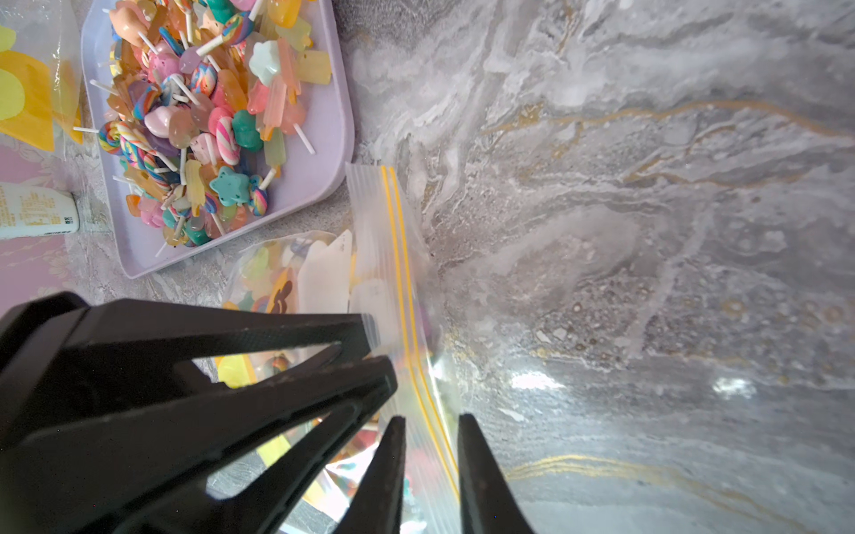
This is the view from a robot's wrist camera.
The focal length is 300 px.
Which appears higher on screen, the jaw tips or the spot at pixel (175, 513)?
The jaw tips.

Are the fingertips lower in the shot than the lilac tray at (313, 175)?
Yes.

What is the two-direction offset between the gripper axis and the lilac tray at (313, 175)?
Left 7.3 cm, then up 5.0 cm.

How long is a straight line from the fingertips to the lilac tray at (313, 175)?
15.3 cm.

